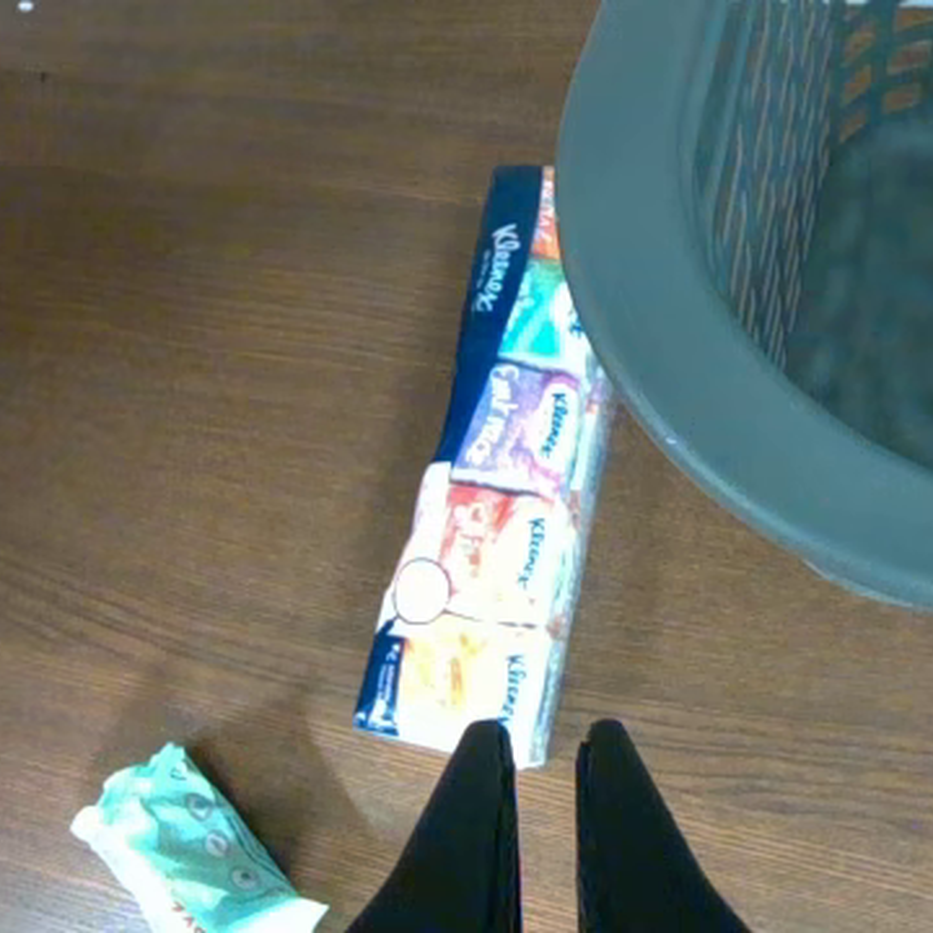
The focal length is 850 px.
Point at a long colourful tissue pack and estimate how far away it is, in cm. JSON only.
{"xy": [485, 584], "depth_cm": 34.1}
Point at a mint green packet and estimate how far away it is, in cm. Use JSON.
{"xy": [161, 828], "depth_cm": 34.5}
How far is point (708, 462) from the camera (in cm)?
11.2
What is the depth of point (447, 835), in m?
0.067
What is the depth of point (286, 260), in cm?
47.4
